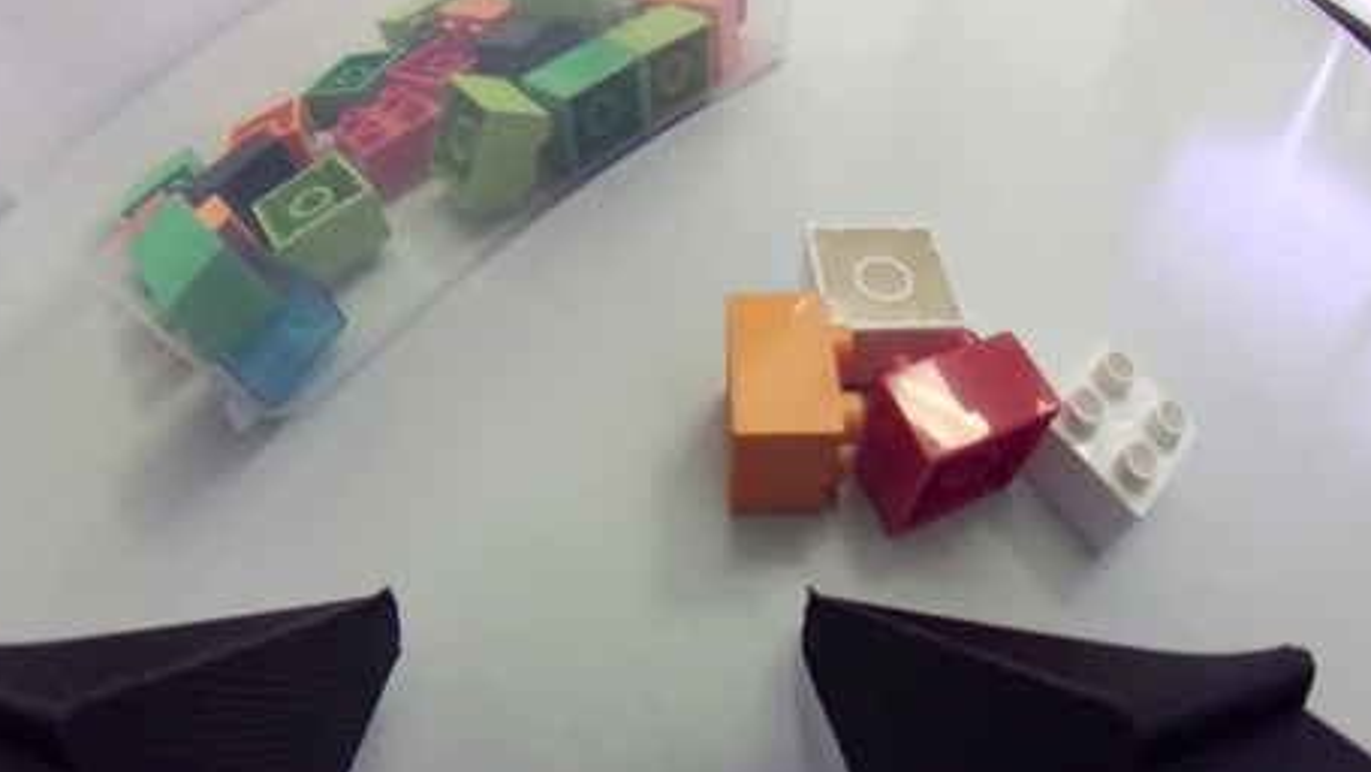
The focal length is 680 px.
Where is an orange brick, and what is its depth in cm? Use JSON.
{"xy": [790, 408], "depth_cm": 11.1}
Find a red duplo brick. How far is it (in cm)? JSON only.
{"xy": [390, 125], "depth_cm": 13.5}
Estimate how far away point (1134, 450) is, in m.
0.104
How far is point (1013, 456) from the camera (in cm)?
11.5
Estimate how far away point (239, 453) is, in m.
0.166
